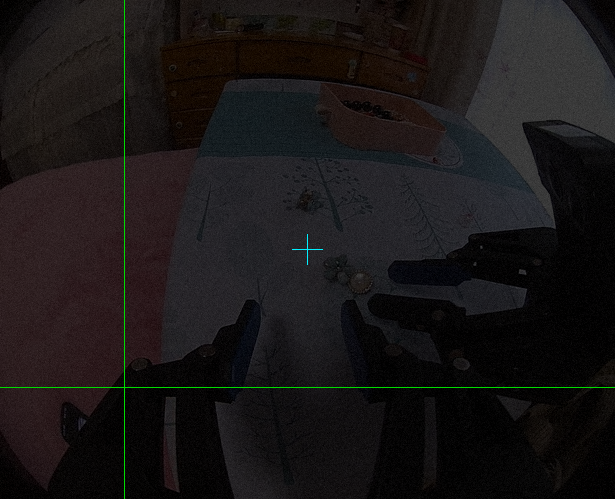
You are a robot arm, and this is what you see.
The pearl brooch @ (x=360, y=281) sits 188 mm from the camera.
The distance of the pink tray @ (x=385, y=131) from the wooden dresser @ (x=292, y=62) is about 894 mm.
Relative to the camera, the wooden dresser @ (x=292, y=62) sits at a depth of 858 mm.
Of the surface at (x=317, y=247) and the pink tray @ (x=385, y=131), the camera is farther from the pink tray @ (x=385, y=131).
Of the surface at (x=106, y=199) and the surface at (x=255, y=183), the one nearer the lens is the surface at (x=255, y=183).
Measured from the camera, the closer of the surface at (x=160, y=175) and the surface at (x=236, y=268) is the surface at (x=236, y=268).
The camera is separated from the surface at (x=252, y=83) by 463 mm.
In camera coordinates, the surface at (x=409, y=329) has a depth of 142 mm.
